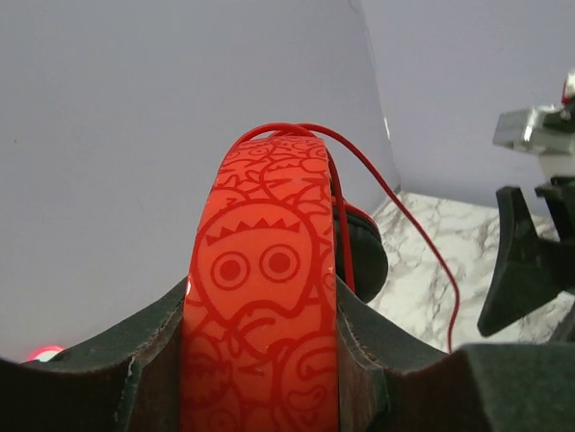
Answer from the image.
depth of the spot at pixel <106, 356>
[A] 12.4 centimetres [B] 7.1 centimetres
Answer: B
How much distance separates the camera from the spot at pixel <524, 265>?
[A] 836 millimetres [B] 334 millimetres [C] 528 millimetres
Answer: B
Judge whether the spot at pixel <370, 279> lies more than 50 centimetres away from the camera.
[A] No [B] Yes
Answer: A
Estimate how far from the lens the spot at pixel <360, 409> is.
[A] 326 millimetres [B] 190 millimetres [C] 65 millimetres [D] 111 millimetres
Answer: C
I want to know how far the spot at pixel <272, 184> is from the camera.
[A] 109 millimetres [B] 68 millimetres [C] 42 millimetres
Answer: A
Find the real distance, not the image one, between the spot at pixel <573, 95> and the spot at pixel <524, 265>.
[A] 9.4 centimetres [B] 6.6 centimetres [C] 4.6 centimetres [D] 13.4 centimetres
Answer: D
